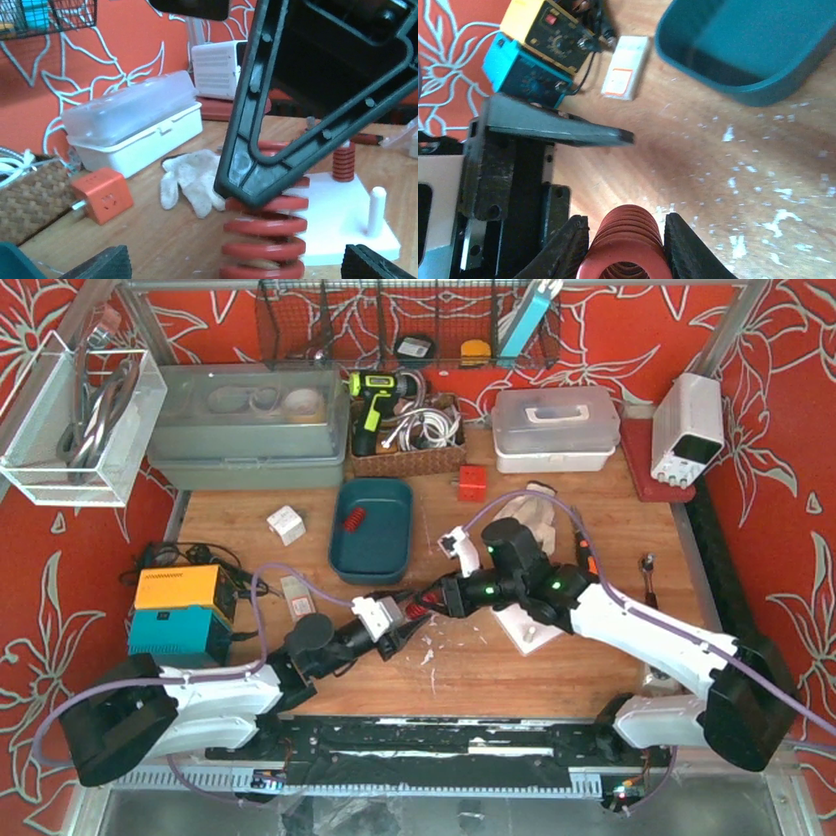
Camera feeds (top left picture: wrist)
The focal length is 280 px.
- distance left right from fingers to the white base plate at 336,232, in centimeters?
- Right by 11.1 cm
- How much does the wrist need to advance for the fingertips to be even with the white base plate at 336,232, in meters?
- 0.172 m
